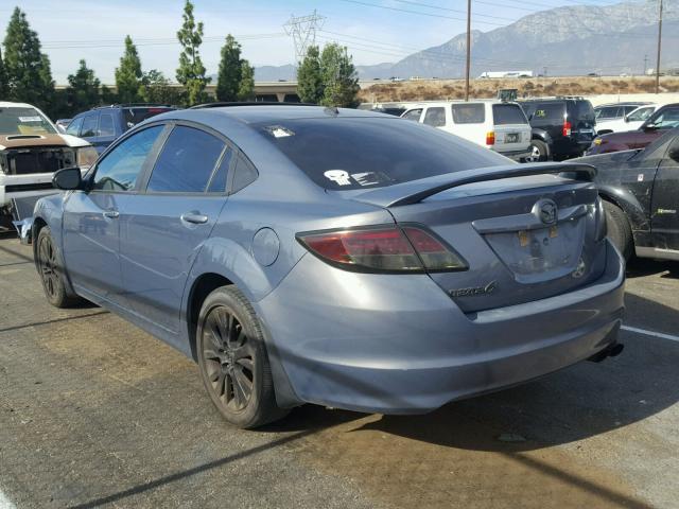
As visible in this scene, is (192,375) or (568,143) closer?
(192,375)

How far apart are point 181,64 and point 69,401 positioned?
45947mm

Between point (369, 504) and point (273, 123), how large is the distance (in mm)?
2104

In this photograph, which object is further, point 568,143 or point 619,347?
point 568,143

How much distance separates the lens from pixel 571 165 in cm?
365

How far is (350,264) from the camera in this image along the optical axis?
2932 millimetres

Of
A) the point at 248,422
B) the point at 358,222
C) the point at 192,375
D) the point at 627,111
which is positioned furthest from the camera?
the point at 627,111

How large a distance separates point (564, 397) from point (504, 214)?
1432mm

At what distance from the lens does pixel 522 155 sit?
16.6m

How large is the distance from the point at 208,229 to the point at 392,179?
100cm

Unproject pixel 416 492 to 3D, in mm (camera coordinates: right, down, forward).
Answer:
(334, 1035, 2994)

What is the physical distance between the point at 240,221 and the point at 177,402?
1.27 m

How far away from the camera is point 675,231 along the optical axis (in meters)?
6.28

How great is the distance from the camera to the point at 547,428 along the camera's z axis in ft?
11.7

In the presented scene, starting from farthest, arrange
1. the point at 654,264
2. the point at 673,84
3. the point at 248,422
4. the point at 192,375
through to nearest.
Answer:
1. the point at 673,84
2. the point at 654,264
3. the point at 192,375
4. the point at 248,422

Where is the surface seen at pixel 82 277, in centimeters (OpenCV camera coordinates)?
(-195, 17, 522)

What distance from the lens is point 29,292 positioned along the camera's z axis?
6742 millimetres

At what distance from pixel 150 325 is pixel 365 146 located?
1769mm

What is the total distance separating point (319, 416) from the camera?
3.80 metres

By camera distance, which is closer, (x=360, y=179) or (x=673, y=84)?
(x=360, y=179)

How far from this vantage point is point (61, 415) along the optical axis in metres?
3.90

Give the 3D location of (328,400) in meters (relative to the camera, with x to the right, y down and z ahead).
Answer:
(-0.05, 0.65, 3.07)

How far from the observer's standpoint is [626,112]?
25.2 m
